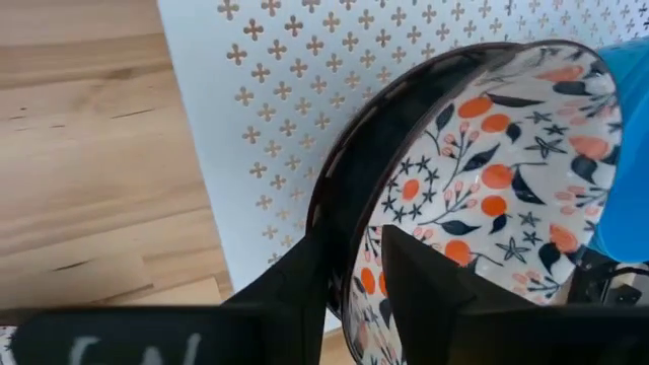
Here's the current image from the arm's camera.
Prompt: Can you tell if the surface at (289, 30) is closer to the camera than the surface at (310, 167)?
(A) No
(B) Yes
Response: (B) Yes

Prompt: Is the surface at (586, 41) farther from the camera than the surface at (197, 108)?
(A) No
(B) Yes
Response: (B) Yes

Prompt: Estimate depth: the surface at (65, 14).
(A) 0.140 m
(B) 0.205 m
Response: (B) 0.205 m

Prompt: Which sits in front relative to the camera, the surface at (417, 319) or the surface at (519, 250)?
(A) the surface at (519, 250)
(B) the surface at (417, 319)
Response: (B) the surface at (417, 319)

